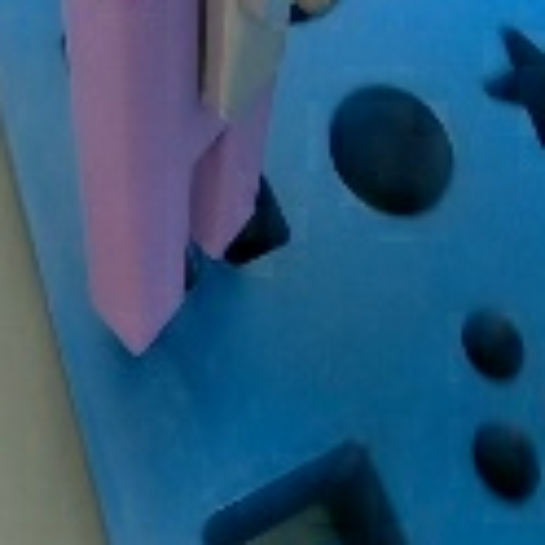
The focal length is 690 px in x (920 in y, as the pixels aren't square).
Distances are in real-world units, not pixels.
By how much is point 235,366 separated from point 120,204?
68mm

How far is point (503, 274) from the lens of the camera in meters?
0.235

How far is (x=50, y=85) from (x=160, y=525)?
0.122 metres

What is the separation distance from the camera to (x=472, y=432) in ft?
0.698

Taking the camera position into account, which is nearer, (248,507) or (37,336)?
(248,507)

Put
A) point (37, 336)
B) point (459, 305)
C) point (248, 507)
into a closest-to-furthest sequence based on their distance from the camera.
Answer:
point (248, 507), point (459, 305), point (37, 336)

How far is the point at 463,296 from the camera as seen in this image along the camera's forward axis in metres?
0.229

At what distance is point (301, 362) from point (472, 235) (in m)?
0.069

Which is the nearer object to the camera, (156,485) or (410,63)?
(156,485)

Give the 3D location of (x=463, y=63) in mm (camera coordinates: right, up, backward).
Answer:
(71, 59, -267)

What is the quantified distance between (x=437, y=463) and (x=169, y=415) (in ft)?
0.249

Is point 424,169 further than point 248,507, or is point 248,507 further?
point 424,169

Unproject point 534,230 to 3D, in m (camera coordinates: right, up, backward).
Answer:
(0.085, 0.011, -0.243)

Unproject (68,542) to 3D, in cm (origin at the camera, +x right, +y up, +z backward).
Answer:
(-6.8, -6.8, -22.9)

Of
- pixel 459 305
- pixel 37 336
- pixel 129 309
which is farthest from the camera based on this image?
pixel 37 336

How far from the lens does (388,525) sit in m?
0.205

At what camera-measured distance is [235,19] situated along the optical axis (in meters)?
0.128

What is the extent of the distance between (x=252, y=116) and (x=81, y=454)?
118 mm

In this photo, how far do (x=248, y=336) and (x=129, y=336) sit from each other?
4.0 cm

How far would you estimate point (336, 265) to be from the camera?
0.742 feet

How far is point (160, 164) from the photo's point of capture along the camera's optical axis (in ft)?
0.483

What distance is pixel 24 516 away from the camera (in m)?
0.229

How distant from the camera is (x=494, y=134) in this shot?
0.841 ft
